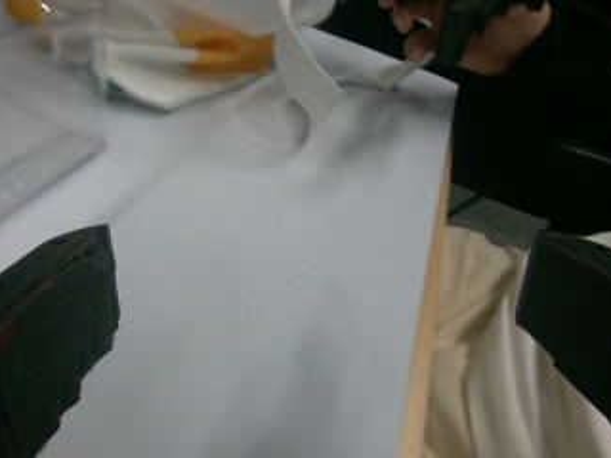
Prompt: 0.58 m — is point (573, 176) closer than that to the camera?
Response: yes

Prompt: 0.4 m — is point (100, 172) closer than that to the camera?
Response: yes

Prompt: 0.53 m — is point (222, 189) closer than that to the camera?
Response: yes

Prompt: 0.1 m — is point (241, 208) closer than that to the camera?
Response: no

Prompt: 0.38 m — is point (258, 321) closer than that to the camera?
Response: yes

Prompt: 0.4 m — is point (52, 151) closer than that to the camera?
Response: yes

